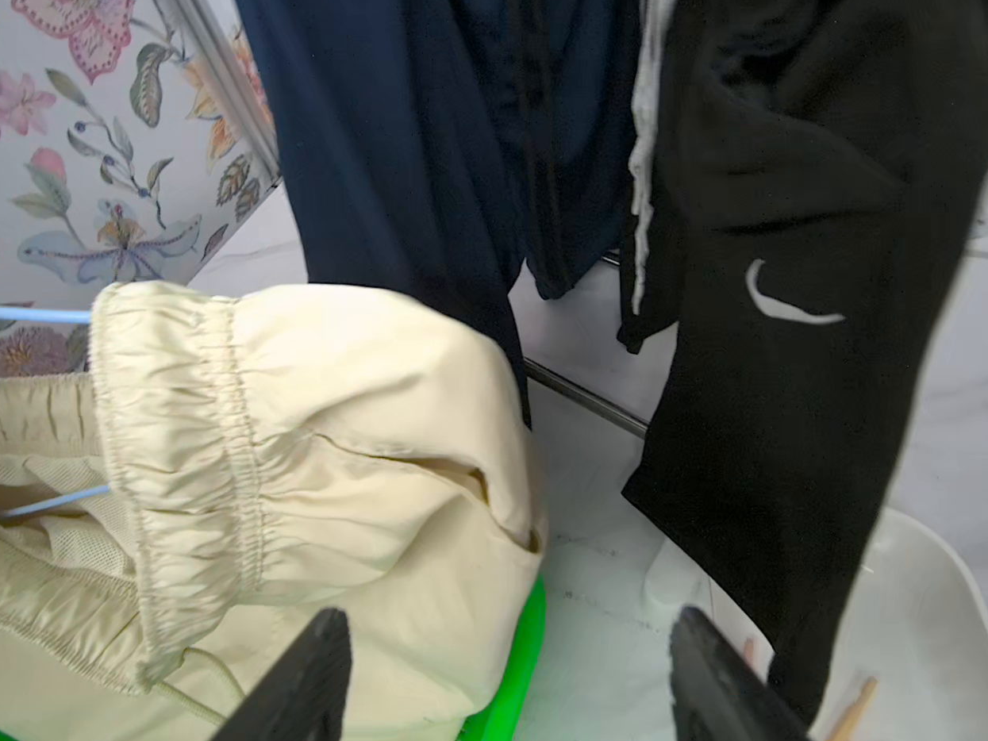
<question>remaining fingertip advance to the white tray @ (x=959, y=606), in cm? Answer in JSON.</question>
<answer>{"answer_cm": 17.3}</answer>
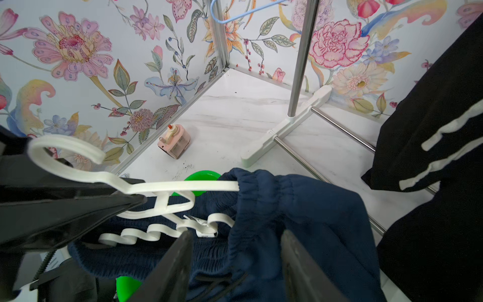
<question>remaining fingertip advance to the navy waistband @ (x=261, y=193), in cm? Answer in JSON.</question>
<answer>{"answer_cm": 3.4}</answer>
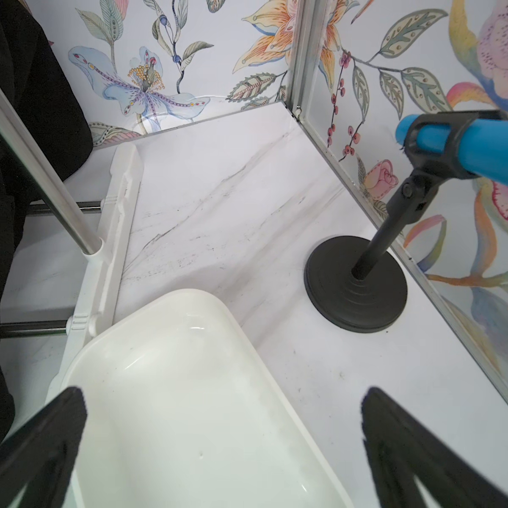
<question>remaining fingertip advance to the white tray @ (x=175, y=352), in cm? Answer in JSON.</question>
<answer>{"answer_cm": 16.6}</answer>
